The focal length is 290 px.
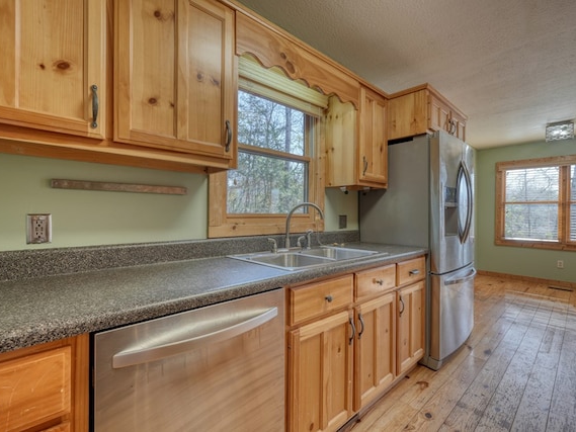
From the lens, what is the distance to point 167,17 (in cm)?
118

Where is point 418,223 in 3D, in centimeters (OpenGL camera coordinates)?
(101, -5, -221)

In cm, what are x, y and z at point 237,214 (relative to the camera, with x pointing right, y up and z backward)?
(-32, 1, -185)

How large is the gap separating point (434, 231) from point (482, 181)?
4018 millimetres

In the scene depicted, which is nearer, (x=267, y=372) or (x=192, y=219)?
(x=267, y=372)

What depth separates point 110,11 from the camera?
105 centimetres

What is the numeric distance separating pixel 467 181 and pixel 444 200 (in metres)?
0.48

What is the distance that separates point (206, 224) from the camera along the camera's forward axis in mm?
1683

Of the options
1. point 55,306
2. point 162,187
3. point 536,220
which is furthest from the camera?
point 536,220

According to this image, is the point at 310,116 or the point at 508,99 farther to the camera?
the point at 508,99

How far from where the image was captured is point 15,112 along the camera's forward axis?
0.88 m

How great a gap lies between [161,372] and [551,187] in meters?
5.87

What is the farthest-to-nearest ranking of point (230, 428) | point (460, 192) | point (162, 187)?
1. point (460, 192)
2. point (162, 187)
3. point (230, 428)

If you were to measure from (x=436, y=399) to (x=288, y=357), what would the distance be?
1.23m

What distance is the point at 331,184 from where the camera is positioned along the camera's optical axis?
2350 mm

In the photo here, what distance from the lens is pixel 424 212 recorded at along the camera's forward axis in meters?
2.18

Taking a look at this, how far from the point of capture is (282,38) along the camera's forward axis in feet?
5.24

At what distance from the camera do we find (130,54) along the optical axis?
3.57 ft

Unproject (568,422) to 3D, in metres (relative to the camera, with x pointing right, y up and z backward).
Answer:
(1.57, -1.16, -1.59)

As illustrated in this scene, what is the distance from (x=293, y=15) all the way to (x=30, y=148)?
5.00 ft

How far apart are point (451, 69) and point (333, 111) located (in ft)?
3.43

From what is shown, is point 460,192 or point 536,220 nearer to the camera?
point 460,192

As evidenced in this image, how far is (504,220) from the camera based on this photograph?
4.97 meters
